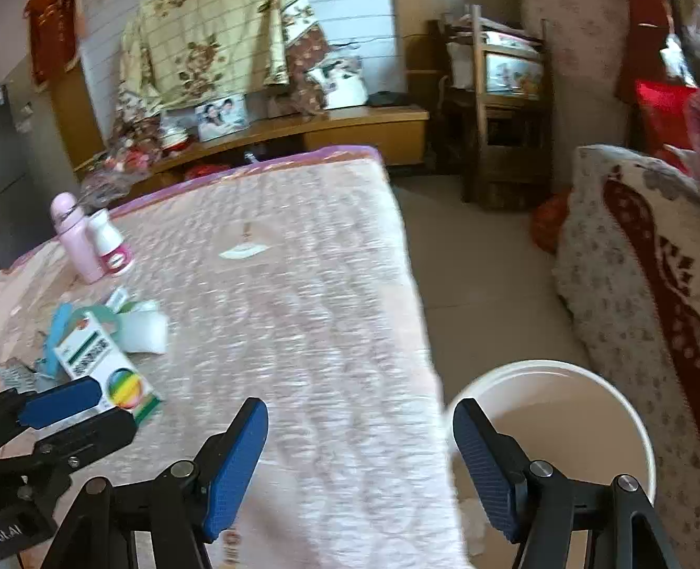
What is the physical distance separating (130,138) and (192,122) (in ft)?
1.11

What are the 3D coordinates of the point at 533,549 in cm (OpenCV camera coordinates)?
(3.6, 5.0, 3.9)

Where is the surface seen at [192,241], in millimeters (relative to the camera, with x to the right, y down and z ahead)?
(-245, -73, 461)

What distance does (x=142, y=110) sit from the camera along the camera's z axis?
1193 millimetres

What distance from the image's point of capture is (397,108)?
1.35 m

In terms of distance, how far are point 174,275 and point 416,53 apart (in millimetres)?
1585

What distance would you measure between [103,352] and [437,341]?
76.8 centimetres

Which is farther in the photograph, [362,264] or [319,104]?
[319,104]

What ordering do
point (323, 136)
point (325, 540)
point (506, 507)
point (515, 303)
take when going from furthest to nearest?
point (323, 136) → point (515, 303) → point (325, 540) → point (506, 507)

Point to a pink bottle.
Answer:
(76, 243)

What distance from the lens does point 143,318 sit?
0.27 metres

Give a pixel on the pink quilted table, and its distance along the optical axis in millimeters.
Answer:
[290,285], 339 millimeters

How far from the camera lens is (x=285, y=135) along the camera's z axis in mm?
1345

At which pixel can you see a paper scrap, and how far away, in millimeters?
(243,251), 410 millimeters

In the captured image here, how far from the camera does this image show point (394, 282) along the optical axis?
0.32 meters

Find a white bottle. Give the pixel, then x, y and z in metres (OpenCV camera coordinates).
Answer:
[110,246], at (-0.371, -0.071, 0.399)

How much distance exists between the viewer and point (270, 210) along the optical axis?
0.49 metres

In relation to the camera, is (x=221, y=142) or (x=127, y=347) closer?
(x=127, y=347)

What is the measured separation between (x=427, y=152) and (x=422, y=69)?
46.2cm

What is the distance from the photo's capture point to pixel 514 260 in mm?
1027

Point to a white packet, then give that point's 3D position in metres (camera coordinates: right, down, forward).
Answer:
[144, 332], at (-0.202, 0.041, 0.268)

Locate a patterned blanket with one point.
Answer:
(667, 285)

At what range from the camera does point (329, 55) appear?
4.239ft
